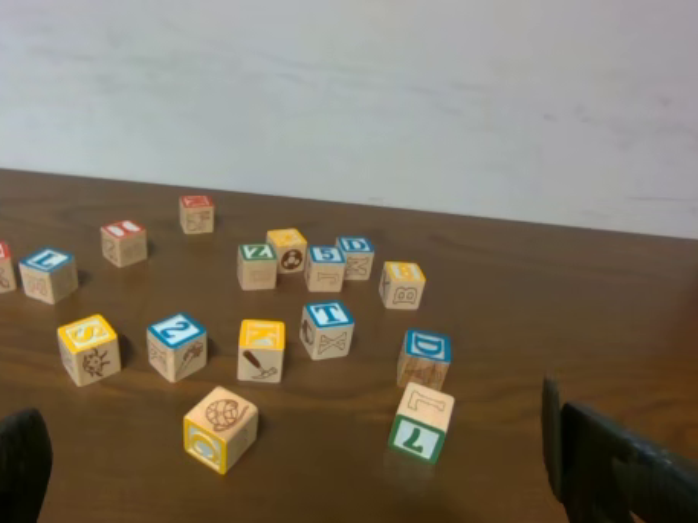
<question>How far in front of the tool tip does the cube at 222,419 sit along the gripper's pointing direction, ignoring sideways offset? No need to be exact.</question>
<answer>0.14 metres.</answer>
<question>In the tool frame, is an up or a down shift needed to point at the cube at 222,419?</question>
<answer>Down.</answer>
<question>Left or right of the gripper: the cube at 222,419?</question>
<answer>Left.</answer>
